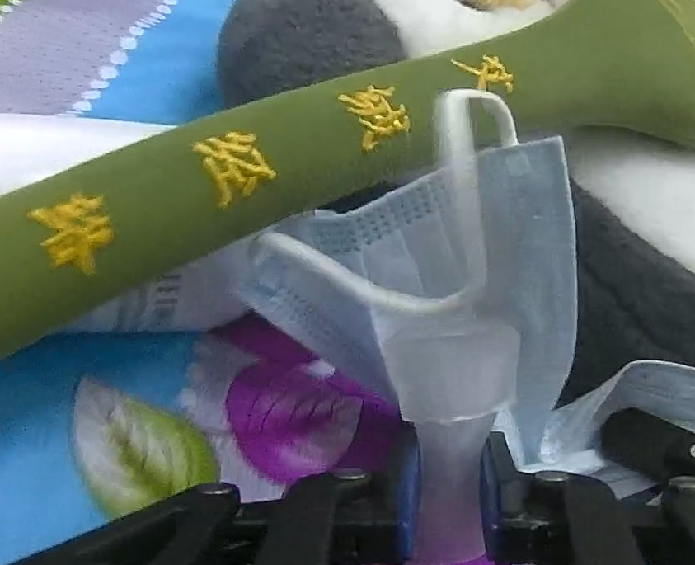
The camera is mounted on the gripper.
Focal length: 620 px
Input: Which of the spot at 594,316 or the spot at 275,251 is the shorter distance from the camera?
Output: The spot at 275,251
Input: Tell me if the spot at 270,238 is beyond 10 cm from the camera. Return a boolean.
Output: True
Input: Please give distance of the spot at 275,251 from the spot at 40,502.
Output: Approximately 8.7 cm
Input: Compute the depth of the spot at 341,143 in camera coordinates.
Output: Approximately 14.2 cm
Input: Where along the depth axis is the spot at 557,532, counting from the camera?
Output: Approximately 9.0 cm
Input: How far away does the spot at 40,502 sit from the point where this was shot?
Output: Approximately 13.4 cm
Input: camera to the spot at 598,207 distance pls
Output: Approximately 19.8 cm
